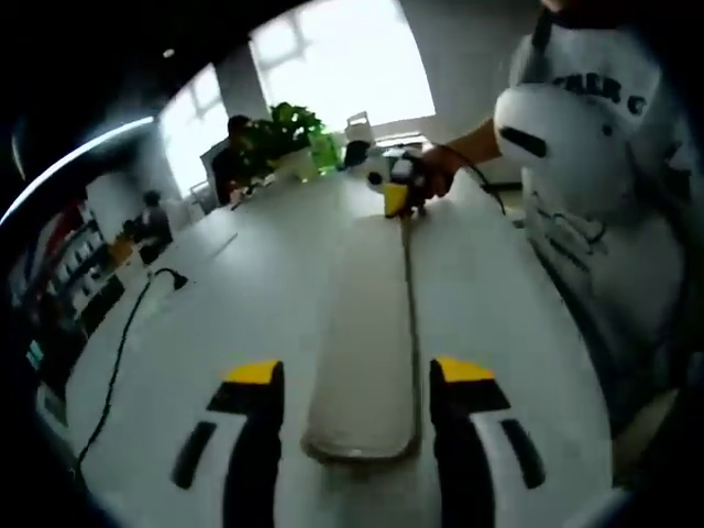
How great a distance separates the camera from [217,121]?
2.290m

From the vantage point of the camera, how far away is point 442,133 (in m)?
1.978

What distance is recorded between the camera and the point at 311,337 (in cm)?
19.9

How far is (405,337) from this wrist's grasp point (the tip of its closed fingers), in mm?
44

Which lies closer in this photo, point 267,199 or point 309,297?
point 309,297

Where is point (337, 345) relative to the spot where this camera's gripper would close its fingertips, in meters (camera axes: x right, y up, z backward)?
(-0.013, -0.010, -0.032)

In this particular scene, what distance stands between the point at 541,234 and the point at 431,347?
6.85 inches

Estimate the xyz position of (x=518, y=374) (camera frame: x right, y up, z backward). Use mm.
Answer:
(108, -76, -114)

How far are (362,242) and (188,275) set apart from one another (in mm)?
427

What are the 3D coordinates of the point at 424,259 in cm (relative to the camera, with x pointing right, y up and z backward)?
(7.2, 0.3, -25.0)

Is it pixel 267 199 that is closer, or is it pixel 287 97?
pixel 267 199

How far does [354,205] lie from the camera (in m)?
0.454

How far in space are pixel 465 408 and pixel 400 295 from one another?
12.0 cm

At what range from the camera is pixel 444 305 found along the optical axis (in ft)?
0.616

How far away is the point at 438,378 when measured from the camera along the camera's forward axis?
94 millimetres

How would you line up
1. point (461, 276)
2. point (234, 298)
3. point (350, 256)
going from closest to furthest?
point (461, 276), point (350, 256), point (234, 298)

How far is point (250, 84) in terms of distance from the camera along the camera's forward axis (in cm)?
194.2

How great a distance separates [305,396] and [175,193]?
4.581 m

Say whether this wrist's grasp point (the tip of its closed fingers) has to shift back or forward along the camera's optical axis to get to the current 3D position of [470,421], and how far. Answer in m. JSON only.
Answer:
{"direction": "back", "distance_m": 0.066}

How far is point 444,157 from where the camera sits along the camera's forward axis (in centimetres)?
33.0

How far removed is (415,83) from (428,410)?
2.539 m

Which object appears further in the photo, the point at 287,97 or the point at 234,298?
the point at 287,97

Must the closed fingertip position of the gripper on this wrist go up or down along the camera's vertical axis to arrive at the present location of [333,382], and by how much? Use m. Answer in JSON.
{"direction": "down", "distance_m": 0.027}

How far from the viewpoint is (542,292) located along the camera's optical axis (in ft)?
0.522

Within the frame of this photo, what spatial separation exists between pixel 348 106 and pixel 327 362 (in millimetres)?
2562

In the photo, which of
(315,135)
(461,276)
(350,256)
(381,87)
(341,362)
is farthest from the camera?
(381,87)

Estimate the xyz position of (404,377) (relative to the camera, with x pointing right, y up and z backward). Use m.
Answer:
(0.028, -0.072, -0.128)
